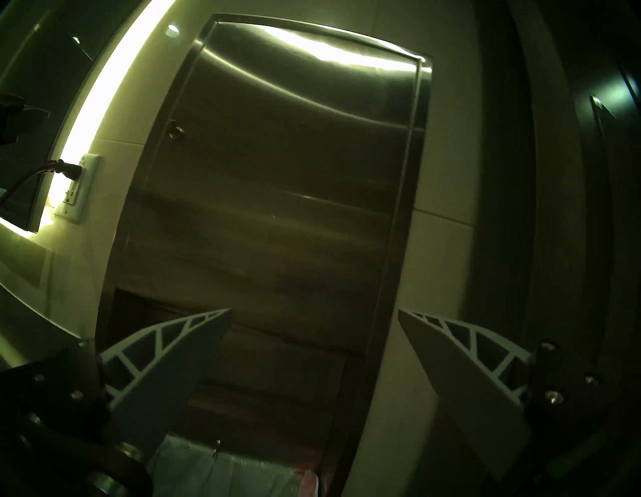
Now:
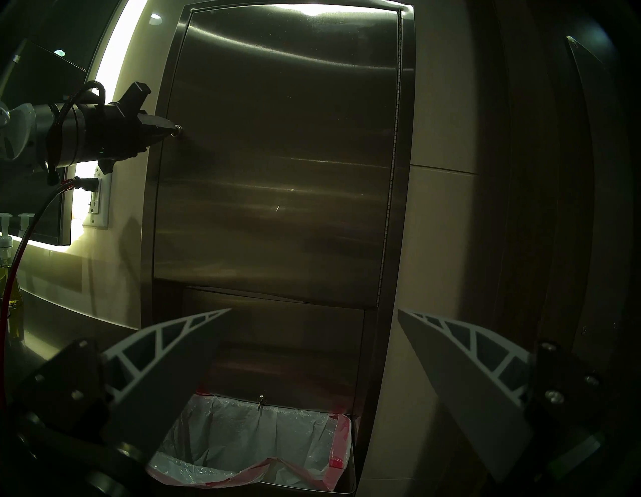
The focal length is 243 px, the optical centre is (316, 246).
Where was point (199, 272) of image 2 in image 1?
[169, 291]
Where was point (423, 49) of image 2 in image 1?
[434, 102]
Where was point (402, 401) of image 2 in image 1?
[376, 460]
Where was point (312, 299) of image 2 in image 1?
[292, 339]
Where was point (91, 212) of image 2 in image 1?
[66, 201]
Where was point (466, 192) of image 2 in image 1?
[462, 244]
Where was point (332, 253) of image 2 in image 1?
[321, 290]
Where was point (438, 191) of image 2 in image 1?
[435, 239]
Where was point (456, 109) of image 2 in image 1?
[459, 162]
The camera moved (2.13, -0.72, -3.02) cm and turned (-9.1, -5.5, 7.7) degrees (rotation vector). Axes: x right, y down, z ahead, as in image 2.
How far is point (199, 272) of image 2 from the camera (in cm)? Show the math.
Same point in image 1: (169, 291)
Lens distortion: too large to triangulate
Depth by eye ≈ 40.1 cm
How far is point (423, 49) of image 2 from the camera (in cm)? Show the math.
Same point in image 1: (434, 102)
Lens distortion: too large to triangulate
Depth by eye ≈ 36.0 cm
